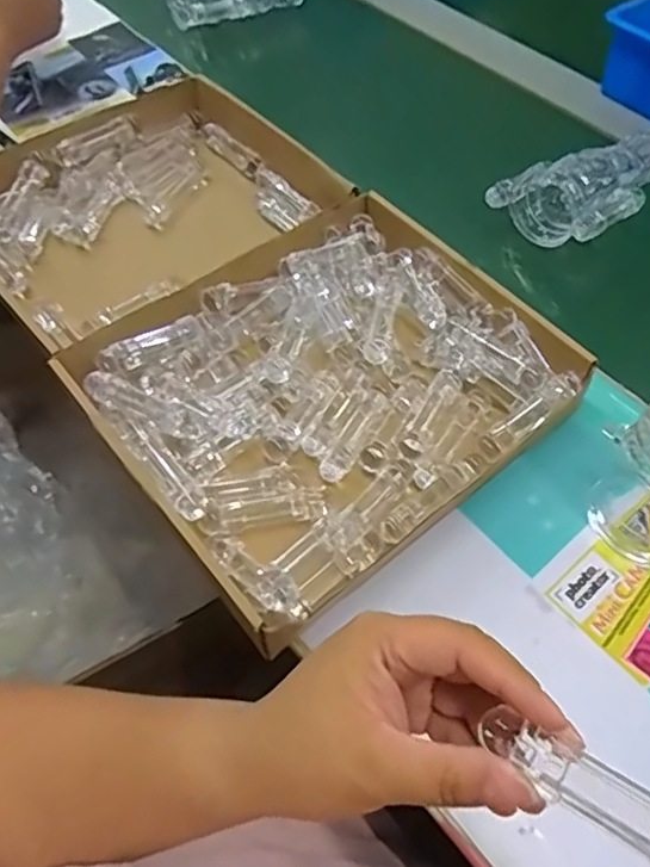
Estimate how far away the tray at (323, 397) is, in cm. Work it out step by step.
Endpoints: (193, 551), (512, 293)
Physical span ~ 31.9 cm
Apparent span = sqrt((512 - 193)**2 + (551 - 293)**2) = 410 px
Focal length ~ 690 px
Depth = focal length * physical span / apparent span = 690 * 31.9 / 410 = 53.7 cm
